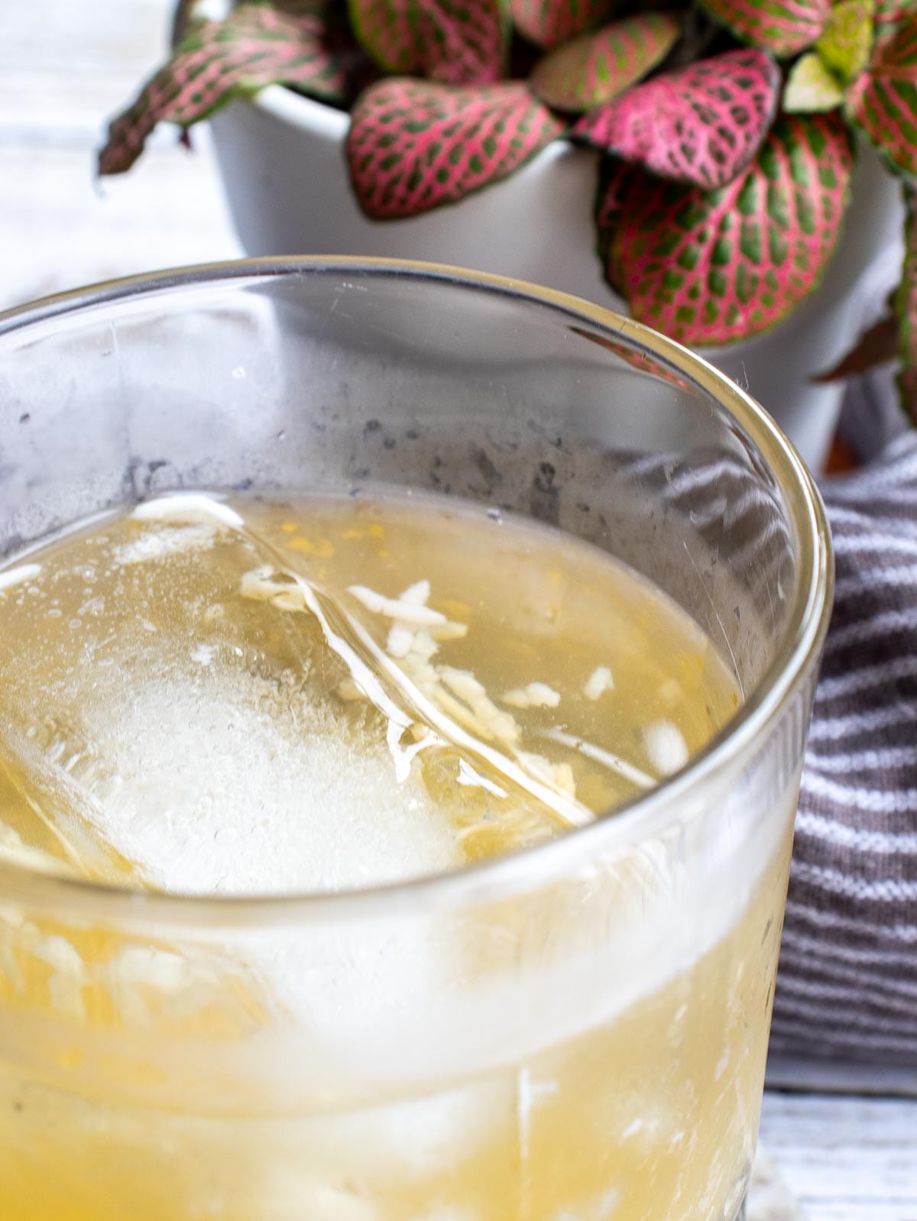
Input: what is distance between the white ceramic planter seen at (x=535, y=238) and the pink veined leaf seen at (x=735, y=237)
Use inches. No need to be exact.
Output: 1in
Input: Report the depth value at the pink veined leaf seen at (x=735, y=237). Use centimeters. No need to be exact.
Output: 32cm
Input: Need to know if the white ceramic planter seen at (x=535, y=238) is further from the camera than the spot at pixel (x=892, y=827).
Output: yep
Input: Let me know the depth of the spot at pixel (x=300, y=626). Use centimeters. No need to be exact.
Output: 23cm
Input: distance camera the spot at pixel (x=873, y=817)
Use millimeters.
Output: 290mm
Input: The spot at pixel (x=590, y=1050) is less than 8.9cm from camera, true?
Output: nope
